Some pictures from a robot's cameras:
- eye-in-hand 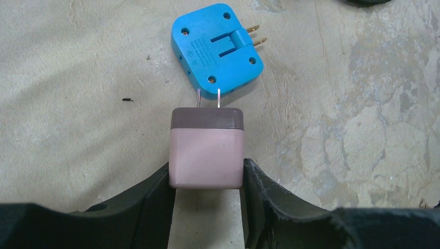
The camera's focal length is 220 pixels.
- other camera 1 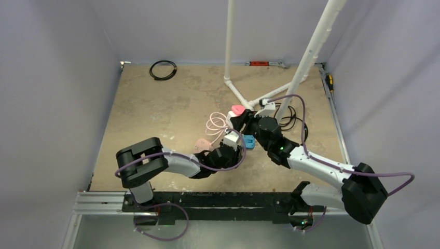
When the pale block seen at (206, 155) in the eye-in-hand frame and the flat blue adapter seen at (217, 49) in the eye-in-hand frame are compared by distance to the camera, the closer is the pale block.
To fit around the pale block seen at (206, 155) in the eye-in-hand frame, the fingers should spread 39 mm.
